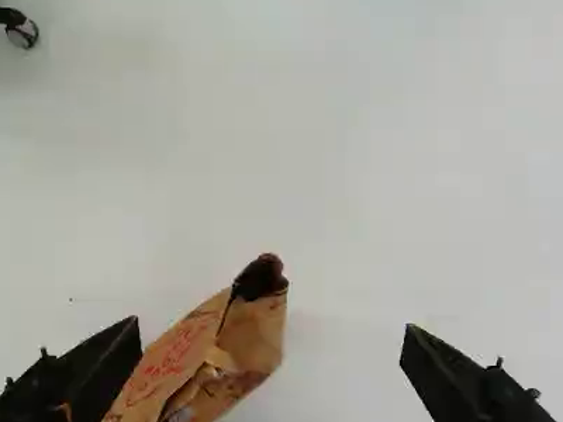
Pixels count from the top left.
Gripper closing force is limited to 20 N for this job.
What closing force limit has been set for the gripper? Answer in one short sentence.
The closing force is limited to 20 N.
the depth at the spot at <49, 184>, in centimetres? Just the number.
79.6
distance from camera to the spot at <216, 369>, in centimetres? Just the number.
36.9
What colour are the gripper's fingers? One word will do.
Black
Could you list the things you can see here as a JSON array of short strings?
["crumpled tan wrapper with a dark tip and red print", "two black gripper fingers", "small dark object at the top left corner", "white surface"]
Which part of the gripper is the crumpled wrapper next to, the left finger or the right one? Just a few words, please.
Next to the left finger
